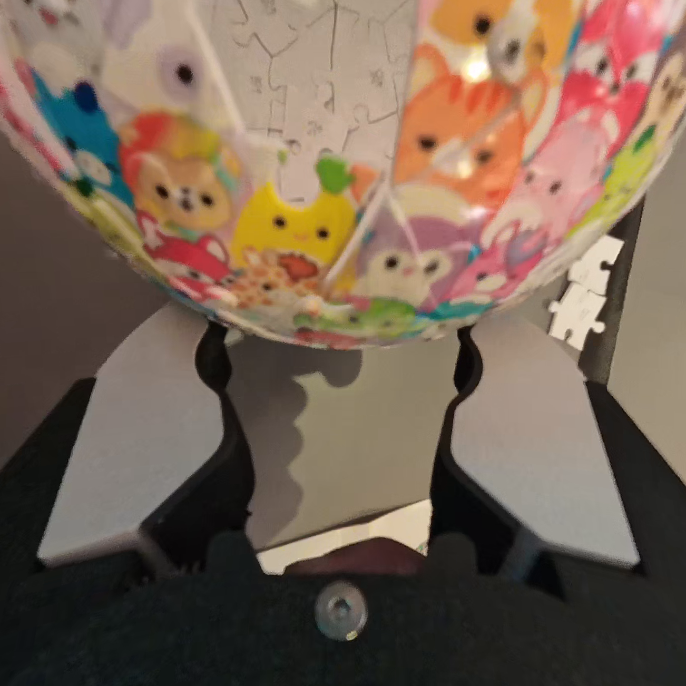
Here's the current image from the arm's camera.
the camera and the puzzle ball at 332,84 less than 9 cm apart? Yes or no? Yes.
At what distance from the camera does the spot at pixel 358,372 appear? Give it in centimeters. ~18.8 cm.
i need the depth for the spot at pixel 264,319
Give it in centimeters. ~6.5 cm.
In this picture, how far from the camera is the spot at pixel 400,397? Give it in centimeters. ~19.8 cm.
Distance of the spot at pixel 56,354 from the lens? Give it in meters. ~0.150 m.
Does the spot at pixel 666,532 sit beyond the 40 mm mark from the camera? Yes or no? Yes.
